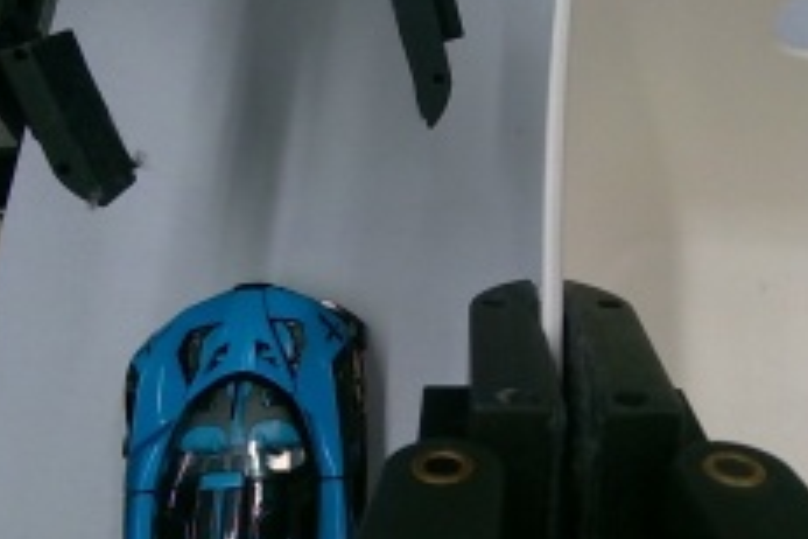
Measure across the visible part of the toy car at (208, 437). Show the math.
Real size ≈ 6.7 cm
Edge pixels: (126, 436), (360, 440)
Size in pixels = sqrt((360 - 126)^2 + (440 - 436)^2) = 234 px
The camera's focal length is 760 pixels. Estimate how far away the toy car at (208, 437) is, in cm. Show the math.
Distance from the camera = focal length * real size / size in pixels = 760 * 6.7 / 234 = 21.8 cm
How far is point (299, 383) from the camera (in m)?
0.220
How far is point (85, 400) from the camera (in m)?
0.244
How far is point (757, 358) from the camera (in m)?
0.233
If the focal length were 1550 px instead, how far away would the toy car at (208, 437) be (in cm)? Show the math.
Distance from the camera = focal length * real size / size in pixels = 1550 * 6.7 / 234 = 44.4 cm
